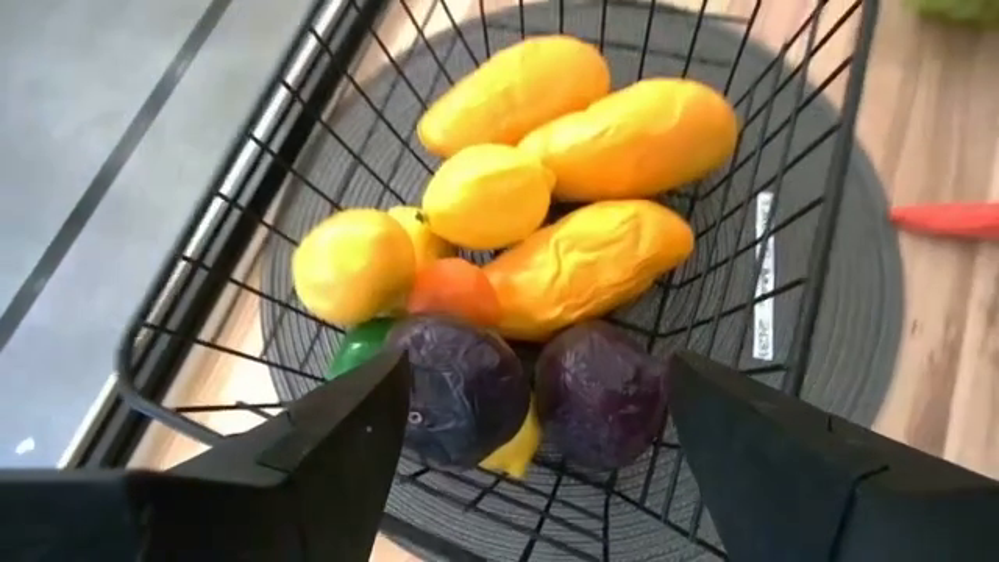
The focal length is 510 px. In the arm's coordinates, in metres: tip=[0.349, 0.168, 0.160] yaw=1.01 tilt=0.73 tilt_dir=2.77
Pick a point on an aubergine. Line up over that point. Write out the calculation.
Aubergine: pixel (598, 375)
Spot straight below the gripper: (574, 423)
Error right in the image ≈ 0.012 m
Error up in the image ≈ 0.019 m
Image right, in the arm's axes = (cos(yaw), sin(yaw)) = (cos(1.01), sin(1.01)) = (0.532, 0.847)
Image up, in the arm's axes = (-sin(yaw), cos(yaw)) = (-0.847, 0.532)
Move = error right * image right + error up * image up = 0.012 * (0.532, 0.847) + 0.019 * (-0.847, 0.532) = (-0.010, 0.020) m
Target = tip + move = (0.349, 0.168) + (-0.010, 0.020) = (0.339, 0.188) m
Length of the move = sqrt((-0.010)^2 + 0.020^2) = 0.022 m
Lined up to begin with (within 0.02 m)? 0.022 >= 0.02, so no
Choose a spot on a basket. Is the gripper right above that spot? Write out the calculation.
Basket: pixel (328, 155)
Spot straight below the gripper: (574, 423)
Error right in the image ≈ -0.159 m
Error up in the image ≈ 0.185 m
Image right, in the arm's axes = (cos(yaw), sin(yaw)) = (cos(1.01), sin(1.01)) = (0.532, 0.847)
Image up, in the arm's axes = (-sin(yaw), cos(yaw)) = (-0.847, 0.532)
Move = error right * image right + error up * image up = -0.159 * (0.532, 0.847) + 0.185 * (-0.847, 0.532) = (-0.241, -0.036) m
Target = tip + move = (0.349, 0.168) + (-0.241, -0.036) = (0.108, 0.132) m
Length of the move = sqrt((-0.241)^2 + (-0.036)^2) = 0.244 m
Lined up (within 0.02 m)? 0.244 >= 0.02, so no
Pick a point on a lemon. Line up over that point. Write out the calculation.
Lemon: pixel (351, 258)
Spot straight below the gripper: (574, 423)
Error right in the image ≈ -0.088 m
Error up in the image ≈ 0.066 m
Image right, in the arm's axes = (cos(yaw), sin(yaw)) = (cos(1.01), sin(1.01)) = (0.532, 0.847)
Image up, in the arm's axes = (-sin(yaw), cos(yaw)) = (-0.847, 0.532)
Move = error right * image right + error up * image up = -0.088 * (0.532, 0.847) + 0.066 * (-0.847, 0.532) = (-0.103, -0.039) m
Target = tip + move = (0.349, 0.168) + (-0.103, -0.039) = (0.246, 0.129) m
Length of the move = sqrt((-0.103)^2 + (-0.039)^2) = 0.110 m
Lined up to begin with (within 0.02 m)? 0.110 >= 0.02, so no
